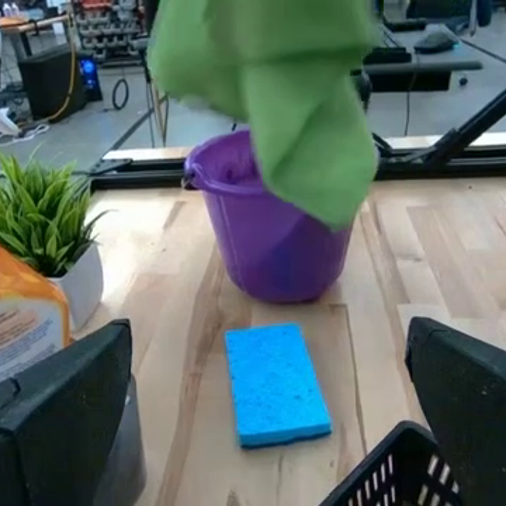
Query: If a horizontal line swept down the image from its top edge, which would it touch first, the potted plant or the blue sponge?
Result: the potted plant
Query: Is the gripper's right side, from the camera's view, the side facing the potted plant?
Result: no
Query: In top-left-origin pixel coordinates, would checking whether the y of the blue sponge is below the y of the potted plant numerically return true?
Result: no
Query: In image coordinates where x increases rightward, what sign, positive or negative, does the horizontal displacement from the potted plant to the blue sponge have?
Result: positive
